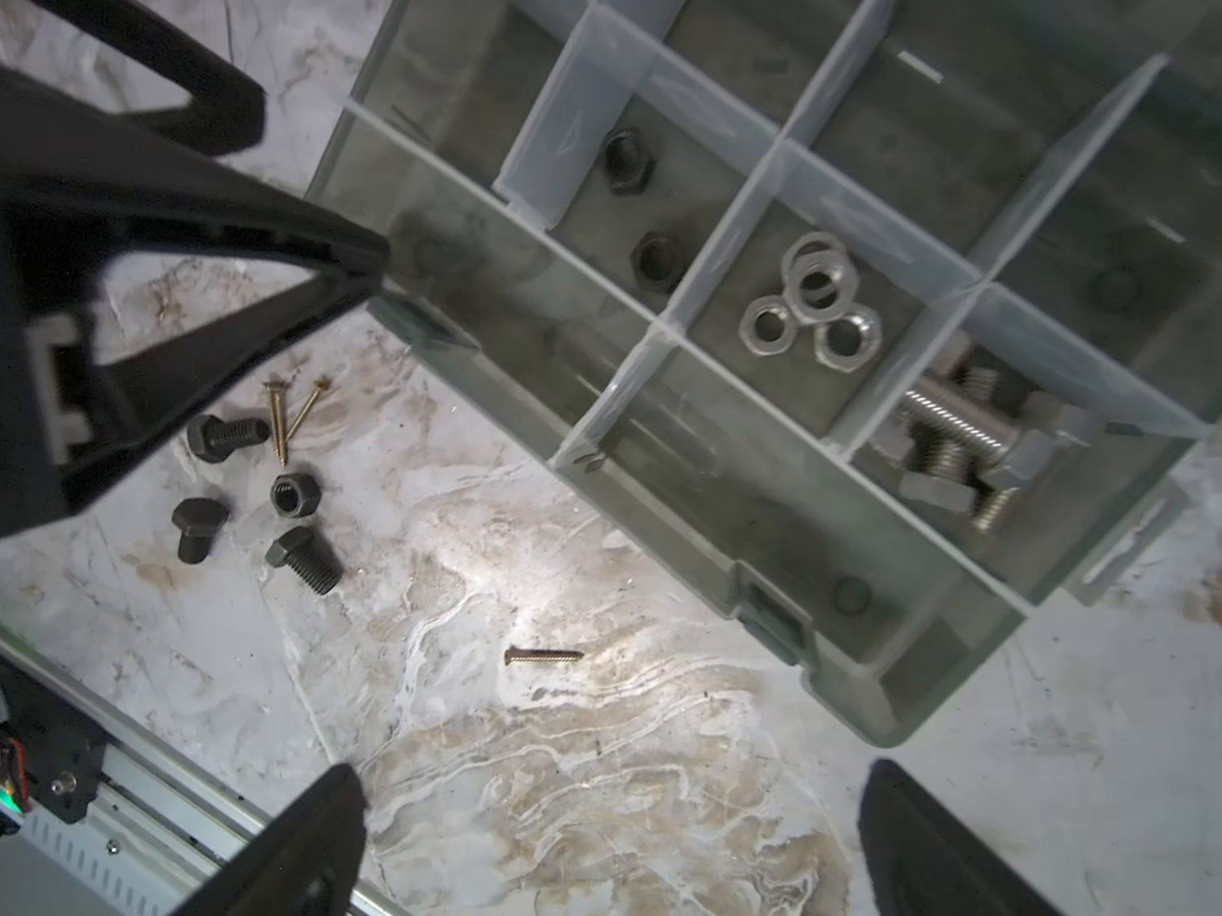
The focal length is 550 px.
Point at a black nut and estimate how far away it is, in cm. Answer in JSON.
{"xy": [627, 163], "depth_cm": 22.6}
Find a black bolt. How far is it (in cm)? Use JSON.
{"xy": [217, 436], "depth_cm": 28.5}
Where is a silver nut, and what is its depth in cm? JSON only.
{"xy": [848, 341], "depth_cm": 21.6}
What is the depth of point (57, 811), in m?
0.364
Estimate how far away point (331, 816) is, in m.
0.084
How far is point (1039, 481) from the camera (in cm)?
19.6
